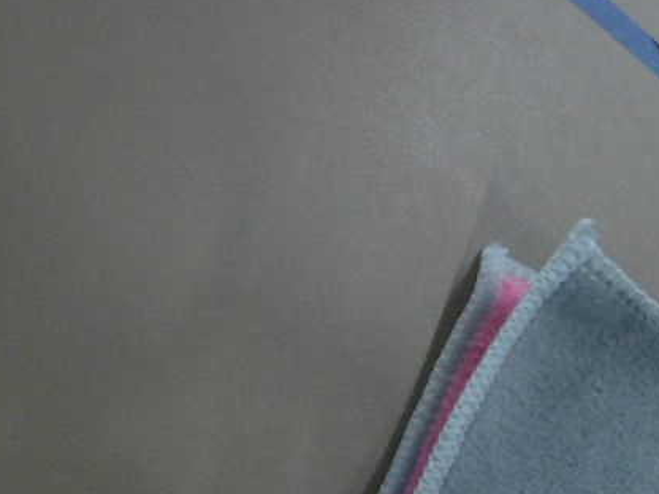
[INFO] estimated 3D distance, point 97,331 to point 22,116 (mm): 46
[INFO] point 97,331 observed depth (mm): 153
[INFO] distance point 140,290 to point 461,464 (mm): 87
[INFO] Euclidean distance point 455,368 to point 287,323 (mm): 45
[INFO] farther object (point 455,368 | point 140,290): point 455,368
